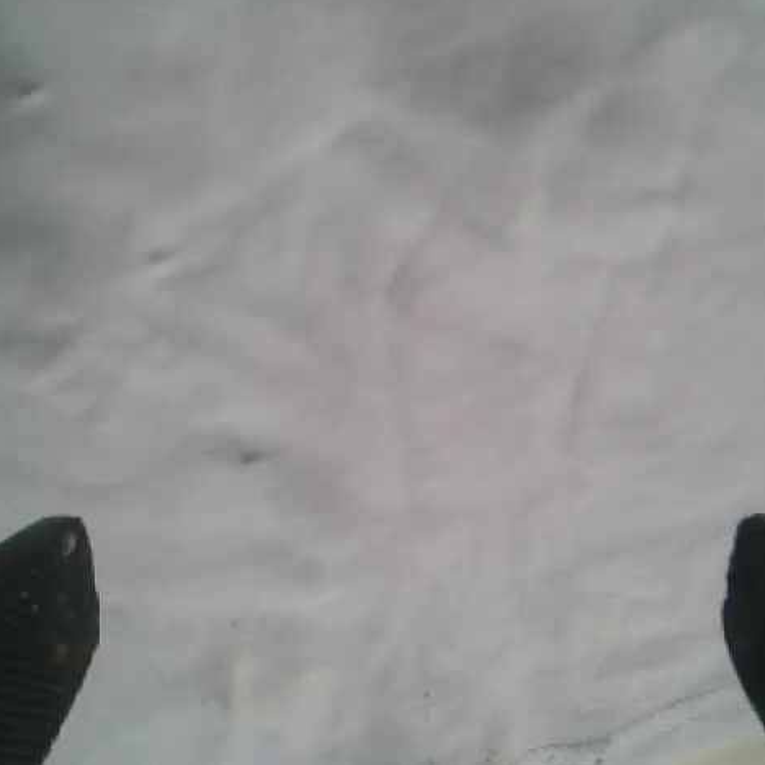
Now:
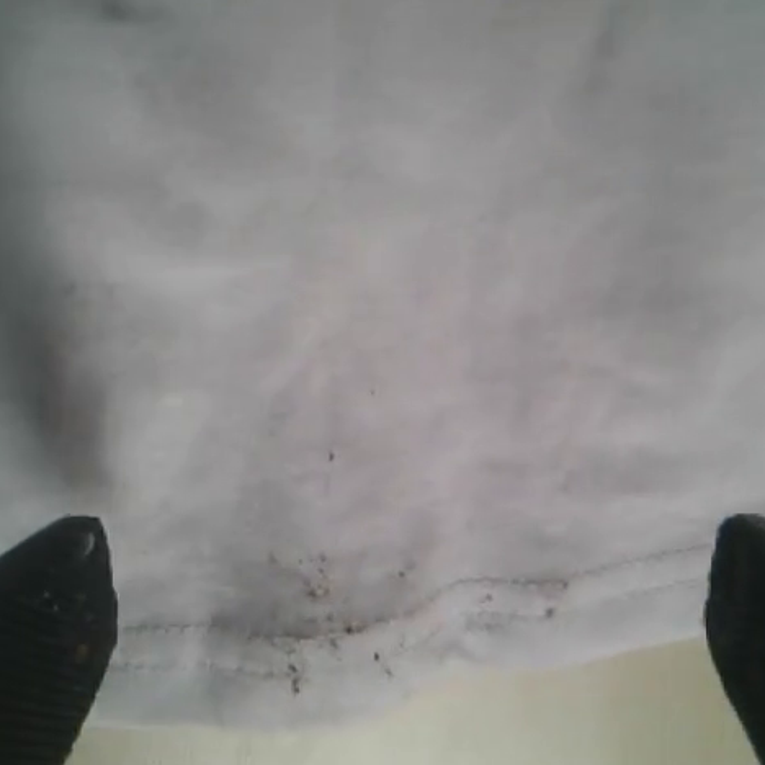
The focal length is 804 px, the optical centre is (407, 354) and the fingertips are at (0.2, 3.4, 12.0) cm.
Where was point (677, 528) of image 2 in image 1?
[685, 683]
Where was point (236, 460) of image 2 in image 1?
[360, 708]
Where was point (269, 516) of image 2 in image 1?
[390, 741]
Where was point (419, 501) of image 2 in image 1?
[492, 706]
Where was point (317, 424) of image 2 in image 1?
[413, 674]
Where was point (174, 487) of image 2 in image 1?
[319, 731]
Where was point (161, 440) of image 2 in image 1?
[306, 705]
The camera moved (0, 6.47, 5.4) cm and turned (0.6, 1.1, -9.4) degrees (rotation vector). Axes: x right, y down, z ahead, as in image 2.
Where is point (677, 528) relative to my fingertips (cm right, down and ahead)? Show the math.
Same point in image 1: (685, 683)
Lens distortion: small
With the camera's turn undone = (685, 683) rotated by (-0.6, -1.1, 9.4) degrees = (611, 731)
Parallax in y = 731 − 528 = 203 px
Pixels from centre = 731 − 354 = 377 px
Depth = (focal length × move down − pixels from centre × move ahead) / parallax = (804 × 6.47 − 377 × 5.4) / 203 = (5201.88 − 2035.8) / 203 = 3166.08 / 203 = 15.6 cm
Right of the camera = (x − centre x) × depth / focal length = (677 − 407) × 15.6 / 804 = 5.2 cm
Down from the camera = (y − centre y) × depth / focal length = (528 − 354) × 15.6 / 804 = 3.4 cm
Offset = (right, down, depth) − fingertips = (5.2, 3.4, 15.6) − (0.2, 3.4, 12.0) = (5.0, 0.0, 3.6) cm
Is that point where the fingertips would close? no
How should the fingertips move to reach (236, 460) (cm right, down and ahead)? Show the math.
Same point in image 1: (360, 708)
Lens distortion: small
With the camera's turn undone = (360, 708) rotated by (-0.6, -1.1, 9.4) degrees = (286, 705)
Parallax in y = 705 − 460 = 245 px
Pixels from centre = 705 − 354 = 351 px
Depth = (focal length × move down − pixels from centre × move ahead) / parallax = (804 × 6.47 − 351 × 5.4) / 245 = (5201.88 − 1895.4) / 245 = 3306.48 / 245 = 13.5 cm
Right of the camera = (x − centre x) × depth / focal length = (236 − 407) × 13.5 / 804 = -2.9 cm
Down from the camera = (y − centre y) × depth / focal length = (460 − 354) × 13.5 / 804 = 1.8 cm
Offset = (right, down, depth) − fingertips = (-2.9, 1.8, 13.5) − (0.2, 3.4, 12.0) = (-3.1, -1.6, 1.5) cm
Is that point where the fingertips would close? no
